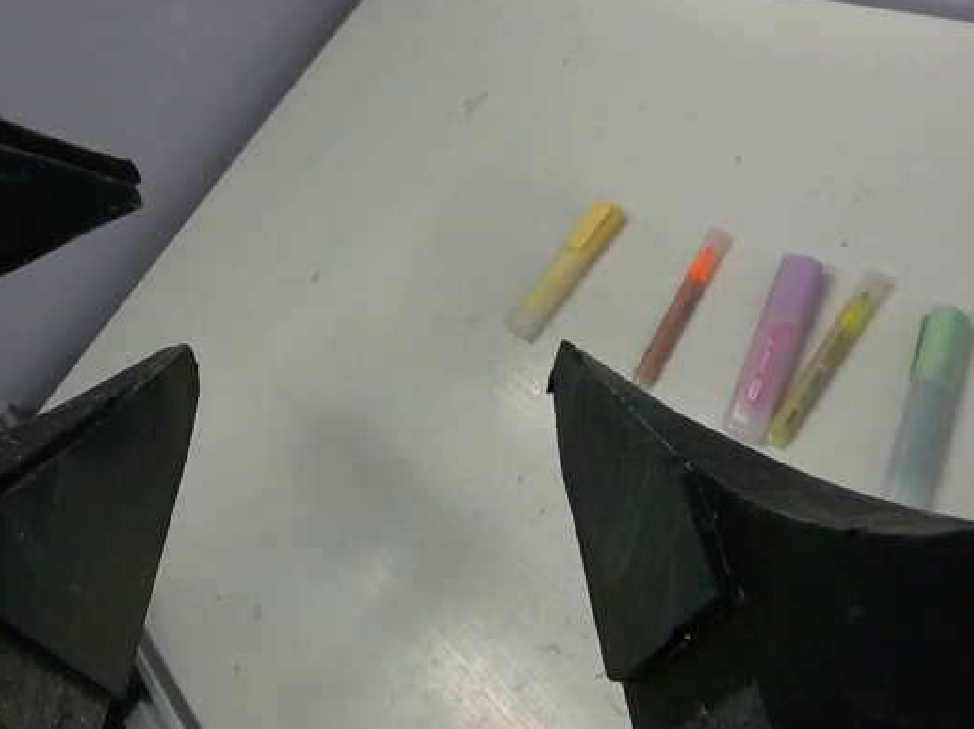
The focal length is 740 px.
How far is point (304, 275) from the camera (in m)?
0.688
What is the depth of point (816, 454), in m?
0.409
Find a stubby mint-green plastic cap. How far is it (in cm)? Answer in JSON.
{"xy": [944, 338], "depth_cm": 39.0}
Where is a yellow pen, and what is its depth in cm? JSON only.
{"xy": [875, 285], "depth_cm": 43.3}
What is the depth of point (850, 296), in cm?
43.6
